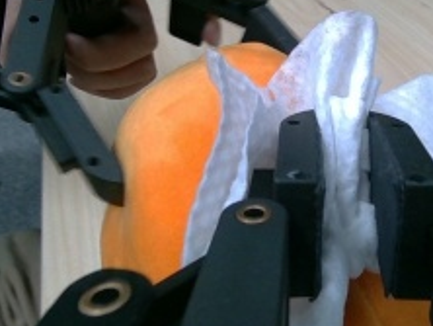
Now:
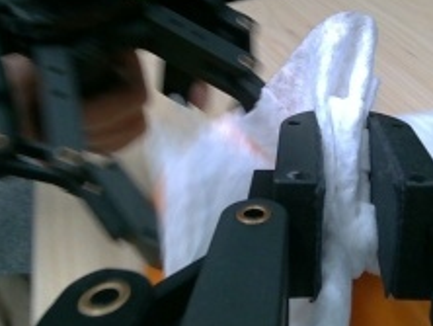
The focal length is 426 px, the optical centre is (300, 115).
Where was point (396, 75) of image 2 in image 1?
[409, 27]
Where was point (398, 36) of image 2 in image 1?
out of view
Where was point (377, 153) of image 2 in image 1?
on the gripper
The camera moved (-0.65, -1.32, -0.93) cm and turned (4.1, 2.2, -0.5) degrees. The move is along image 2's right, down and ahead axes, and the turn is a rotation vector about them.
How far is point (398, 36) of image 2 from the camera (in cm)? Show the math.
In image 1: out of view, so can't triangulate
Depth by eye ≈ 45.7 cm
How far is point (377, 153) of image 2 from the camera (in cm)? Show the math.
In image 1: it moves with the camera, so can't triangulate
Depth by eye ≈ 9.0 cm
